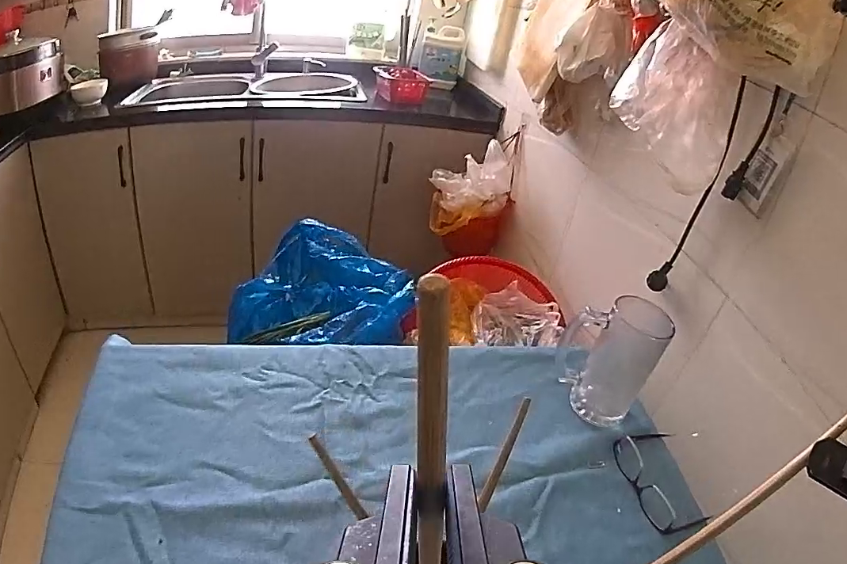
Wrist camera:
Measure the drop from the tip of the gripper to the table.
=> I'd estimate 11.5 inches.
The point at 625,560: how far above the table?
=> Its height is 0.0 inches.
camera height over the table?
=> The camera is at 15.9 inches.
